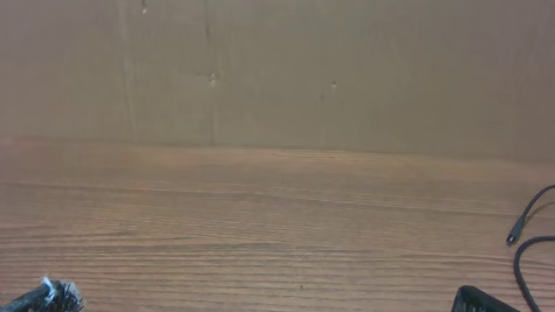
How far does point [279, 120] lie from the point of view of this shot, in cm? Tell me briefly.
From the viewpoint of this photo, point [279, 120] is 62.4 cm away.
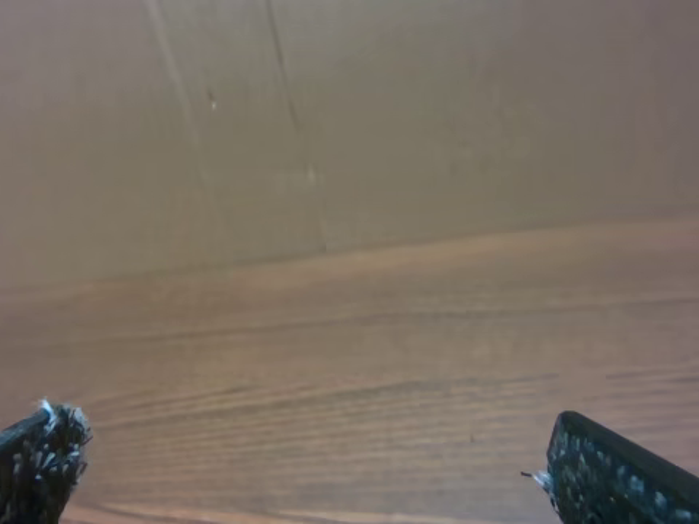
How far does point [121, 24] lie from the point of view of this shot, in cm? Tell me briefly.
From the viewpoint of this photo, point [121, 24] is 54.1 cm away.
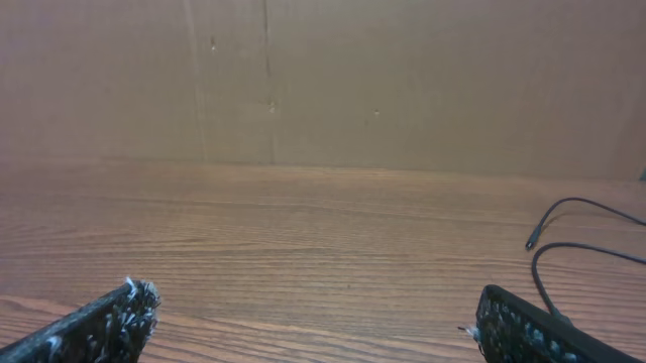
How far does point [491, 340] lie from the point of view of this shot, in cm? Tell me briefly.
From the viewpoint of this photo, point [491, 340] is 8.9 cm away.
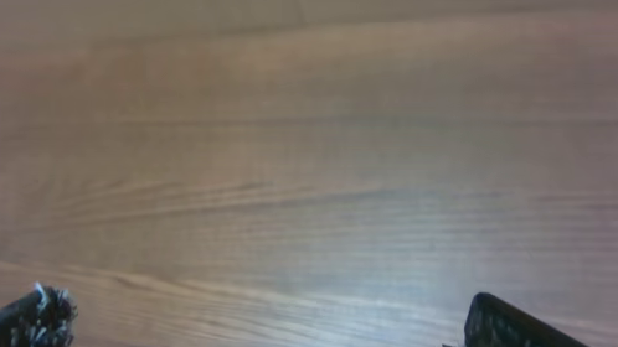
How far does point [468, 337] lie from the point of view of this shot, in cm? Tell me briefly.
From the viewpoint of this photo, point [468, 337] is 10.0 cm away.
